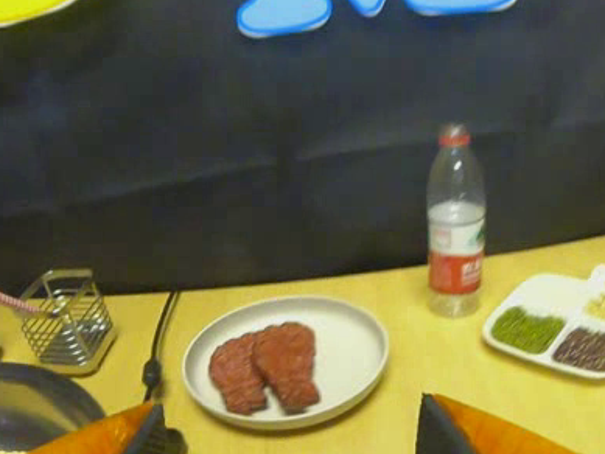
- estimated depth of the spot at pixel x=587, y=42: 0.516 m.
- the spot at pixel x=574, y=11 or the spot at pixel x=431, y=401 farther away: The spot at pixel x=574, y=11.
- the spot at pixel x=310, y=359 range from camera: 0.470 m.
